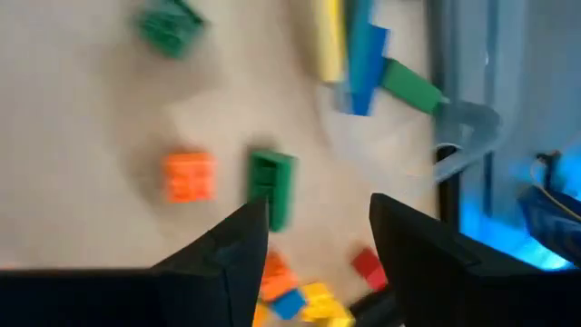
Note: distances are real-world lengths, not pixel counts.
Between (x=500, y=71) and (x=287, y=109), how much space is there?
253 millimetres

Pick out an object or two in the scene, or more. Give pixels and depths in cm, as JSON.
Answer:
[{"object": "green brick", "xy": [271, 185], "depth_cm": 23.7}]

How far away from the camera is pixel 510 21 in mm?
304

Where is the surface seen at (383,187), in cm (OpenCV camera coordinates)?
(10.4, 2.7, 32.4)

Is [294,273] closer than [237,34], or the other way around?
[237,34]

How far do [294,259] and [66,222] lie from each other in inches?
7.94

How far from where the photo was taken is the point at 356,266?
342 millimetres

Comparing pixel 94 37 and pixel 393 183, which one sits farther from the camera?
pixel 393 183

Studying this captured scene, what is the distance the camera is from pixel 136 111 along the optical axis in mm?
202

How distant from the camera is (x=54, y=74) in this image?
177 mm

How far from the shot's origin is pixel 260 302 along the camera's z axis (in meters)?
0.283

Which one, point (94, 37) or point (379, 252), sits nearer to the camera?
point (379, 252)

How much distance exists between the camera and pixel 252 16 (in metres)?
0.210

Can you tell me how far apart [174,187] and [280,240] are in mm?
124

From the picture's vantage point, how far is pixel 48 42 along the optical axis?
171mm

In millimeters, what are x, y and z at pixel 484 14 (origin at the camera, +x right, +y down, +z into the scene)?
(184, -140, 275)

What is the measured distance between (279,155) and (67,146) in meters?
0.144

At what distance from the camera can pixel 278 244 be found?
0.961 feet
